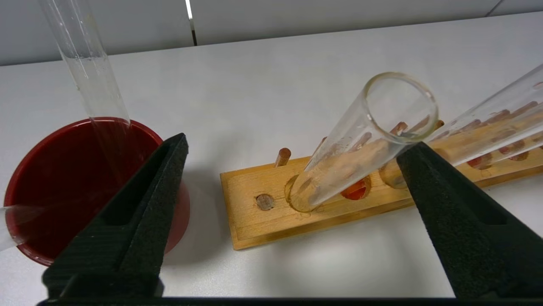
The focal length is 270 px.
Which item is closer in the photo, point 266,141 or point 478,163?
point 478,163

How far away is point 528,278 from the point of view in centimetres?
6.2

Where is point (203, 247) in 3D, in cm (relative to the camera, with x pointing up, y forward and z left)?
(-7.8, 22.0, 5.3)

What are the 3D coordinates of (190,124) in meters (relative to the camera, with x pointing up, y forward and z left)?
(0.026, 0.264, 0.075)

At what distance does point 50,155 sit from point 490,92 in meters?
0.424

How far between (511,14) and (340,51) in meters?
0.277

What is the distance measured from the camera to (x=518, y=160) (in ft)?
0.584

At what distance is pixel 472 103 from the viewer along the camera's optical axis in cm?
30.9

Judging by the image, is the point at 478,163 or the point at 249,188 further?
the point at 478,163

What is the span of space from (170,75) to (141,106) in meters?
0.045

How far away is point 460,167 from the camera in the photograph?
0.561ft

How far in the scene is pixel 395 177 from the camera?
16.3 centimetres

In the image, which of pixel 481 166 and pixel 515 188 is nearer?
pixel 481 166

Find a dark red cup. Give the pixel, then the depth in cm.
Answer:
(51, 187), 15.7 cm

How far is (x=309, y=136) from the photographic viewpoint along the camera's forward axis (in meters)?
0.270

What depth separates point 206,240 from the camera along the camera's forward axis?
0.730ft

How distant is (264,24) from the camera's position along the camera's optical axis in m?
0.305

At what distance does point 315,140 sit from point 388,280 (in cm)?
13.6
